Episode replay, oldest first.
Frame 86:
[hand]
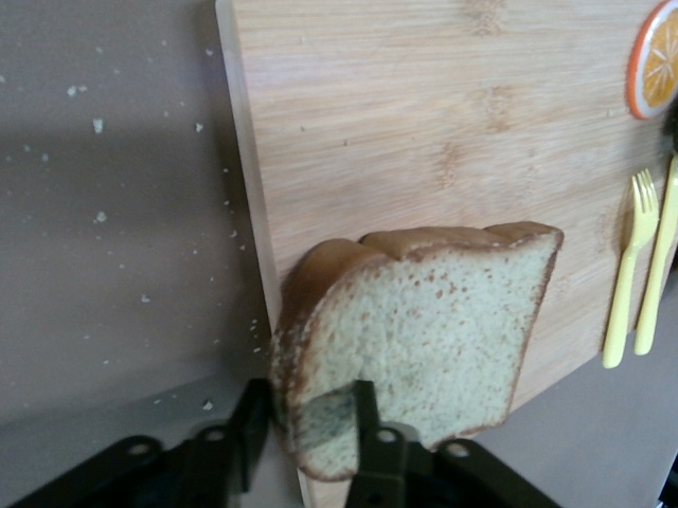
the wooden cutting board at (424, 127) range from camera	15.7 centimetres.
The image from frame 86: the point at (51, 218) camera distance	11.8 centimetres.
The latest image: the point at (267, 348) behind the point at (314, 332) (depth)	4.1 centimetres.
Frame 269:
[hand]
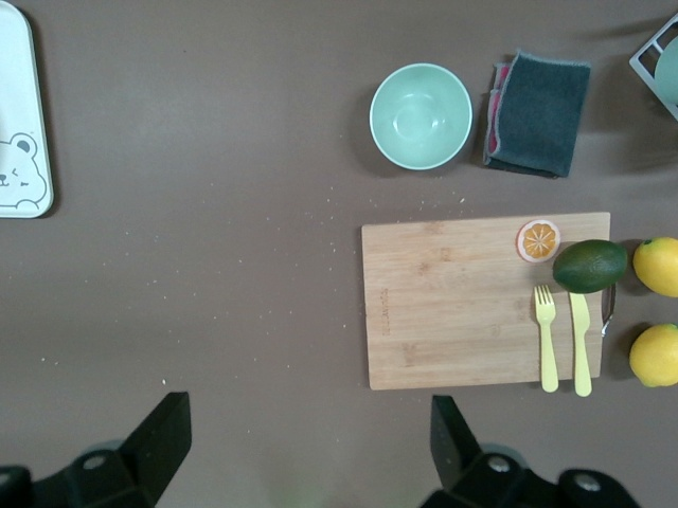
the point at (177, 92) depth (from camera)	53.1 centimetres.
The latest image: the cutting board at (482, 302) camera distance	56.0 centimetres.
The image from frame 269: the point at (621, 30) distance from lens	50.6 centimetres.
